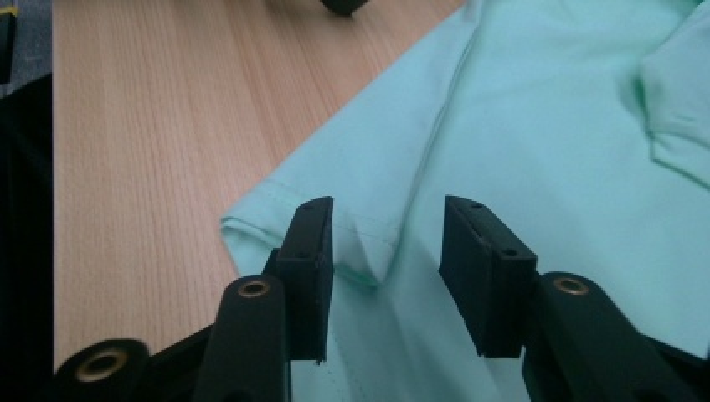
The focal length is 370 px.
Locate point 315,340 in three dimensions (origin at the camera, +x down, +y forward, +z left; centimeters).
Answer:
(2.8, 7.2, 0.8)

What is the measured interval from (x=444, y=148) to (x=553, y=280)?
0.262ft

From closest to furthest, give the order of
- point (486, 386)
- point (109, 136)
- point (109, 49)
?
point (486, 386)
point (109, 136)
point (109, 49)

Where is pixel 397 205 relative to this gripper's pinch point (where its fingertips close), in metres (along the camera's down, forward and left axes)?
(-0.005, 0.018, -0.007)

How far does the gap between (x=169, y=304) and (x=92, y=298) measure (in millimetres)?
27

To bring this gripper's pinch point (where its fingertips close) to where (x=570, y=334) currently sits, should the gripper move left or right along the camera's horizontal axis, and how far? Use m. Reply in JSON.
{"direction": "right", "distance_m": 0.024}

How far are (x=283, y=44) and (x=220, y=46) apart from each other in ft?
0.097

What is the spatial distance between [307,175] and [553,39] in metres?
0.124

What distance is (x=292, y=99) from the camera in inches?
5.99

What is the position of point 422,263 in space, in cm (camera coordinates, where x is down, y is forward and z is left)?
(2.1, 12.1, -2.3)

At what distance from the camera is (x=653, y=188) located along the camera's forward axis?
12.8 centimetres

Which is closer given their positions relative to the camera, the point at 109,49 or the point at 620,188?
the point at 620,188

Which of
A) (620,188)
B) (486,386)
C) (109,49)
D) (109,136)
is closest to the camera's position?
(486,386)

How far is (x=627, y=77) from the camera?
0.488ft

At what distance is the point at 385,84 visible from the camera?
0.153 m

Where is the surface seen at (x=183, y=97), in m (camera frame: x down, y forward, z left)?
(-0.044, 0.155, 0.073)

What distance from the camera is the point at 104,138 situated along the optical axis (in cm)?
14.9

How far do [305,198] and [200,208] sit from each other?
39 mm

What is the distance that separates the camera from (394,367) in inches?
4.27

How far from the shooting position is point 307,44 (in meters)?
0.165

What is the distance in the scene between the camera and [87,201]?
0.450ft

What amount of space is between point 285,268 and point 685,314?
0.404 ft

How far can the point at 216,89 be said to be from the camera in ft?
0.513

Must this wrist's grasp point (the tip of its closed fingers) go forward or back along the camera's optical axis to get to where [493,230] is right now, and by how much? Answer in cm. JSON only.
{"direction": "back", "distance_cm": 3.5}

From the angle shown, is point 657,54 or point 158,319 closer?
point 158,319

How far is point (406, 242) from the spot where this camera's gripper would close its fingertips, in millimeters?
17

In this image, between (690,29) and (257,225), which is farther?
(690,29)
